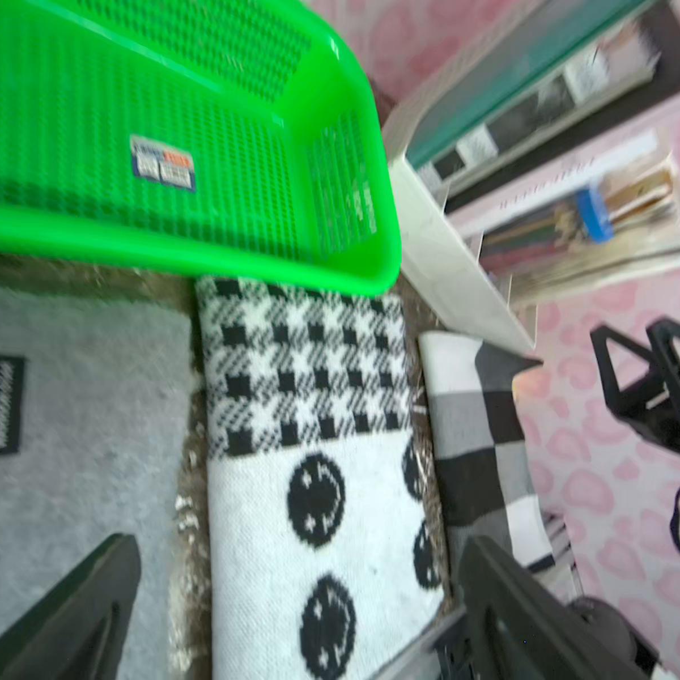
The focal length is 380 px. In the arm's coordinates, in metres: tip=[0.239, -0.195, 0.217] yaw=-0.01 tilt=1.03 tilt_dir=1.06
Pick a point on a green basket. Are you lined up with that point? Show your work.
Green basket: at (3, 119)
Where the gripper would land if it went straight down: (119, 525)
Gap right in the picture ≈ -0.107 m
Gap up in the picture ≈ 0.241 m
Picture right, in the arm's axes = (cos(yaw), sin(yaw)) = (cos(-0.01), sin(-0.01)) = (1.000, -0.010)
Picture up, in the arm's axes = (-sin(yaw), cos(yaw)) = (0.010, 1.000)
Move = gap right * picture right + gap up * picture up = -0.107 * (1.000, -0.010) + 0.241 * (0.010, 1.000) = (-0.105, 0.242) m
New position = tip + move = (0.239, -0.195) + (-0.105, 0.242) = (0.134, 0.047) m
Length of the move = sqrt((-0.105)^2 + 0.242^2) = 0.264 m
Lined up (within 0.02 m)? 0.264 >= 0.02, so no
